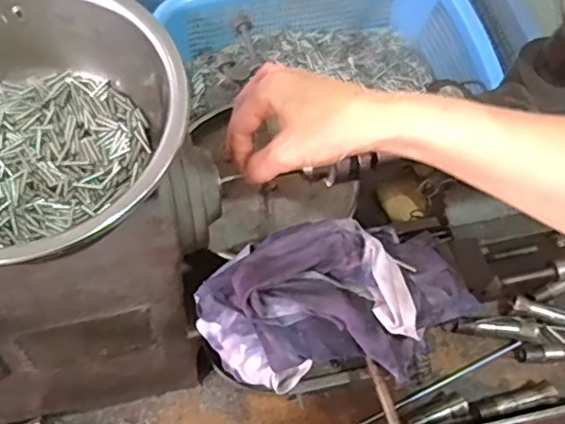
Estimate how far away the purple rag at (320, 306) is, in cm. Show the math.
Endpoints: (195, 325), (477, 299)
Real size ~ 18.3 cm
Apparent size = sqrt((477 - 195)**2 + (325 - 299)**2) = 283 px
Focal length ~ 590 px
Distance = focal length * real size / apparent size = 590 * 18.3 / 283 = 38.2 cm
